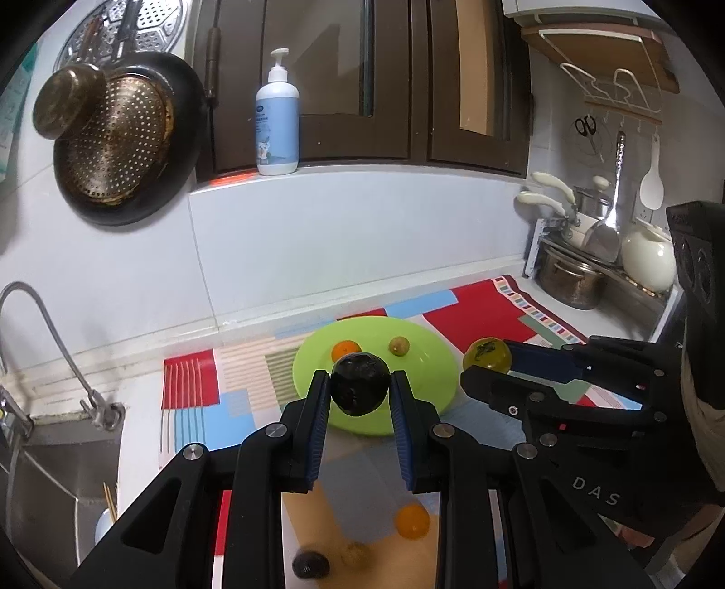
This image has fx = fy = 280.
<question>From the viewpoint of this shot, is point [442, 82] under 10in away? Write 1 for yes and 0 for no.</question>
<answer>0</answer>
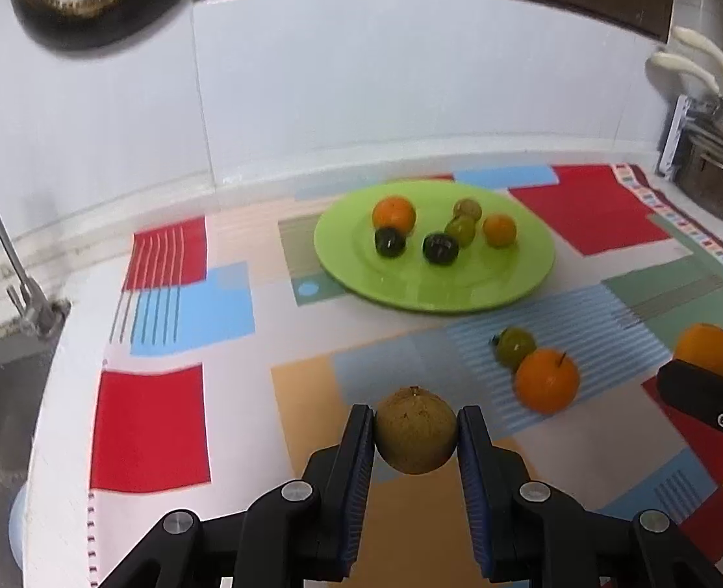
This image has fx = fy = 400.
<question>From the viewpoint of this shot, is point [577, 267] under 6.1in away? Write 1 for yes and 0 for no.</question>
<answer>0</answer>
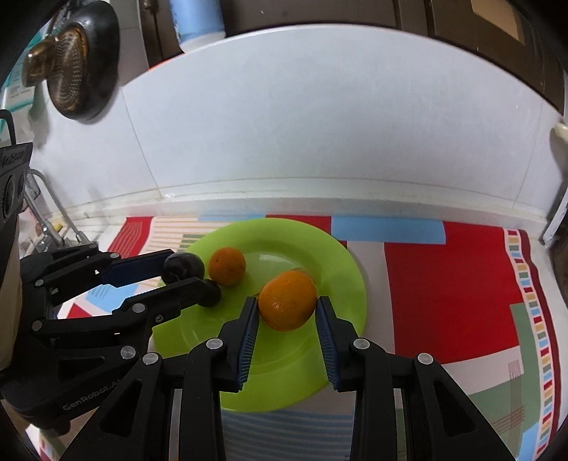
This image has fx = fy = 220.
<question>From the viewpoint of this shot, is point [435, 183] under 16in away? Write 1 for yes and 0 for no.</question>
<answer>1</answer>
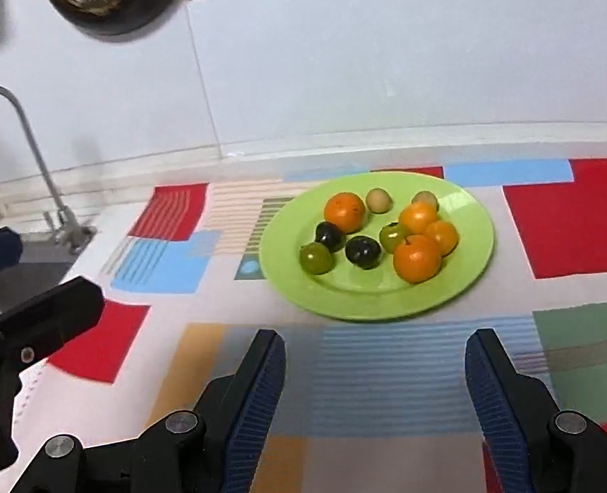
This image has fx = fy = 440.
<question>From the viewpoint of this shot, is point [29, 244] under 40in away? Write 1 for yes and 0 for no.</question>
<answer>1</answer>
